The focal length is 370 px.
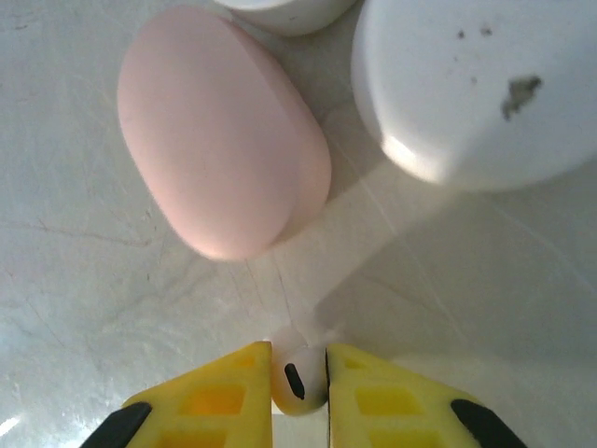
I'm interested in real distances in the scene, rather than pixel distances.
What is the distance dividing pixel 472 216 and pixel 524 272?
16 mm

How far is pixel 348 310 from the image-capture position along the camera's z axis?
0.095 meters

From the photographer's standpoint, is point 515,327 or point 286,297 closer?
point 515,327

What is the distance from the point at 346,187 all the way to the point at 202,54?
0.145 ft

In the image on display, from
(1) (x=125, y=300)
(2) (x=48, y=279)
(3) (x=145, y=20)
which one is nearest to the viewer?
(3) (x=145, y=20)

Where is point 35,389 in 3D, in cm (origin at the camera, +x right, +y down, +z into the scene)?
(-12.3, 7.8, 17.3)

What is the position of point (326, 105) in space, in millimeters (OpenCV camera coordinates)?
(8, -30, 91)

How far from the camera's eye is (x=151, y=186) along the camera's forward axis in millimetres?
89

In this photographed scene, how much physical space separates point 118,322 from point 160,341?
0.072 feet

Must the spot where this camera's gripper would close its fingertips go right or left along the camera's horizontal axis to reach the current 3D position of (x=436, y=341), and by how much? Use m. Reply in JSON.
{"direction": "right", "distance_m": 0.032}

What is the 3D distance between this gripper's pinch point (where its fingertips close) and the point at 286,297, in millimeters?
19

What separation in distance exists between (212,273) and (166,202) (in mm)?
35

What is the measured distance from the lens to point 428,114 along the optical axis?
0.061m

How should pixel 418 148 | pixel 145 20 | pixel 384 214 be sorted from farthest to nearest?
1. pixel 145 20
2. pixel 384 214
3. pixel 418 148

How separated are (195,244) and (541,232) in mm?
74

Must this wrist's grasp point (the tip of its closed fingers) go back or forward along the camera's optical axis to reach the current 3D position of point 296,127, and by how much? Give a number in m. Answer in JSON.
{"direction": "back", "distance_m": 0.019}

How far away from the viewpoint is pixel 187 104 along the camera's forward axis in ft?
0.260

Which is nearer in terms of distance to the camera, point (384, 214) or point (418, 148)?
point (418, 148)

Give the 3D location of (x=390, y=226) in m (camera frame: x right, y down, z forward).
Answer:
(0.023, 0.000, 0.088)

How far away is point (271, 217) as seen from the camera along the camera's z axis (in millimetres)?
73

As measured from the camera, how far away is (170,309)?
125 millimetres

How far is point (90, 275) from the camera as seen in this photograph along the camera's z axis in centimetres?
14.3

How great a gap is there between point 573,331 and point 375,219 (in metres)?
0.046

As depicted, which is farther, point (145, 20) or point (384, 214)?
point (145, 20)

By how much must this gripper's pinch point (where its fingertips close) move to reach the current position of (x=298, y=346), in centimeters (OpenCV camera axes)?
(0.0, -0.1, 1.1)

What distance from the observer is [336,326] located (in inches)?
3.84

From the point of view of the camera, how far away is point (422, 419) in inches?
2.29
